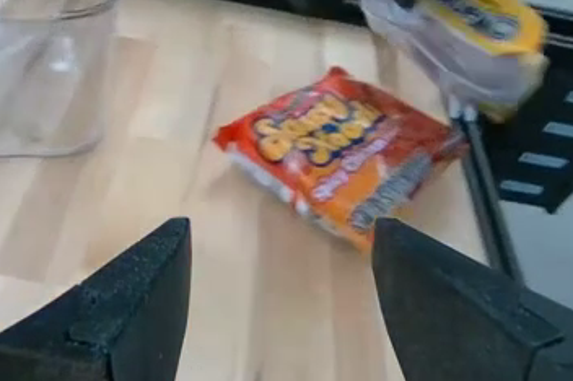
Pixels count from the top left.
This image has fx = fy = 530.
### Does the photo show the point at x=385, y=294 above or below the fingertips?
In the photo, the point at x=385, y=294 is below the fingertips.

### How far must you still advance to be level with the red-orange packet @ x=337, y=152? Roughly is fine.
Approx. 7 inches.

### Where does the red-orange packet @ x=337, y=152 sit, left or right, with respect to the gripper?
My answer: right.

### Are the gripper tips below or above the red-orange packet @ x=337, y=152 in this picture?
The gripper tips appear below the red-orange packet @ x=337, y=152 in the picture.

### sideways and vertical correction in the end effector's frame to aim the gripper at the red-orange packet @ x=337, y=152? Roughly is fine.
Move 2 inches to the right and 2 inches down.

